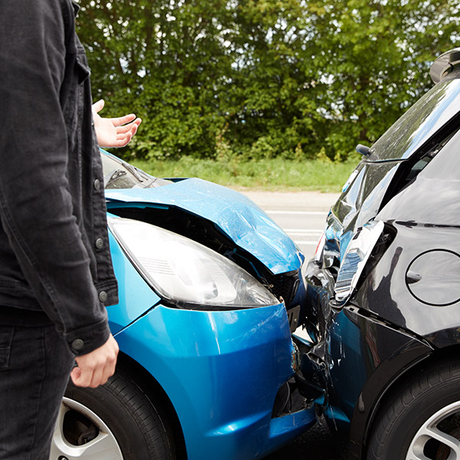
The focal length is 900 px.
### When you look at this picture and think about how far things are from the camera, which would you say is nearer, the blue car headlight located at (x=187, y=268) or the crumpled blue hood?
the blue car headlight

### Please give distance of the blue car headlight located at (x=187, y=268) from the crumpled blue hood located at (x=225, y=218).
roughly 0.38m

